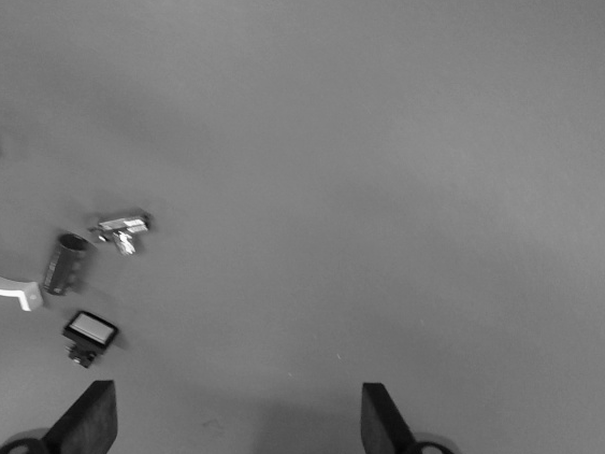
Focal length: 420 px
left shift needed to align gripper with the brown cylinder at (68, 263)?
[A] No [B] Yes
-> [B]
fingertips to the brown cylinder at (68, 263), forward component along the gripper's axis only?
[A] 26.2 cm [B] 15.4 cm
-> [A]
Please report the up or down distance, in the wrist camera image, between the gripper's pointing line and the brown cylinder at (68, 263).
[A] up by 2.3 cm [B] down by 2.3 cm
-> [A]
